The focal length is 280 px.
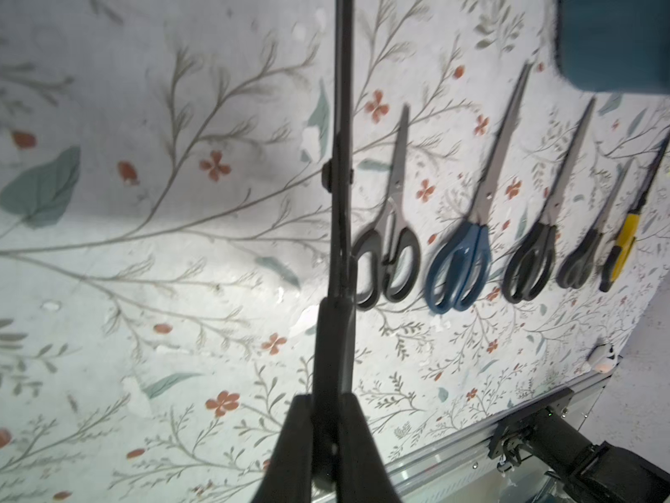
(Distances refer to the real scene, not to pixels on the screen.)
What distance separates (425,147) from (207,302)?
0.14 m

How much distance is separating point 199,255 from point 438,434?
32.2 cm

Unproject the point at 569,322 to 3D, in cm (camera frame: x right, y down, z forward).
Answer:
(30.9, 8.8, 37.5)

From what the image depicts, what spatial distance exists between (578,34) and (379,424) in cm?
30.0

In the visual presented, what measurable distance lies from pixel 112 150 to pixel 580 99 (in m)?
0.30

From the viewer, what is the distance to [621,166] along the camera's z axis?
0.929ft

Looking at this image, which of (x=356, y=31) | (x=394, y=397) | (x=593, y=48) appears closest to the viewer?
(x=356, y=31)

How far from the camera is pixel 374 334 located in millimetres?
207

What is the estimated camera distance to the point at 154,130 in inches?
4.17

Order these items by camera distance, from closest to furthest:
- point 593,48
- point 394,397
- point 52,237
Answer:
point 52,237 → point 593,48 → point 394,397

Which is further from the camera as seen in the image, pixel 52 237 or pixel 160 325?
pixel 160 325

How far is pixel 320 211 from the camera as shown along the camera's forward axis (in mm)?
150

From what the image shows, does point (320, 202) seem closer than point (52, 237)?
No

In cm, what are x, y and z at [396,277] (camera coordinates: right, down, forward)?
(4.2, 1.7, 19.5)

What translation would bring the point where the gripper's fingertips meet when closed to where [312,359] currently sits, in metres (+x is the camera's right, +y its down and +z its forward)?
(-0.014, 0.018, 0.092)

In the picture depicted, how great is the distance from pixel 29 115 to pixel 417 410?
1.052 feet

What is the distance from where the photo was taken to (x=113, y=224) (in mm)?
112

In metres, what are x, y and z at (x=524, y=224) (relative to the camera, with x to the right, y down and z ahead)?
(0.162, -0.022, 0.242)

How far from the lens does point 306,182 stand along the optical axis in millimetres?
140

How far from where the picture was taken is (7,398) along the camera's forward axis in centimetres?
11.8

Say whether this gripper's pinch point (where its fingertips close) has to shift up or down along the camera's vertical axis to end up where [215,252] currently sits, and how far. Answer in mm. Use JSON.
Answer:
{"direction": "up", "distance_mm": 49}

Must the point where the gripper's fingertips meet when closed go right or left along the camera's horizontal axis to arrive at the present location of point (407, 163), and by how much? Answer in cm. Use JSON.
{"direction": "right", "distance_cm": 4.3}

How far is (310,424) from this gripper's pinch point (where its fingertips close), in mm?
21

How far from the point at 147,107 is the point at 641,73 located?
242mm

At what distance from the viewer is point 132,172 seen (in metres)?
0.11

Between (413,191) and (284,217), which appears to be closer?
(284,217)

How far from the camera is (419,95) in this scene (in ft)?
0.49
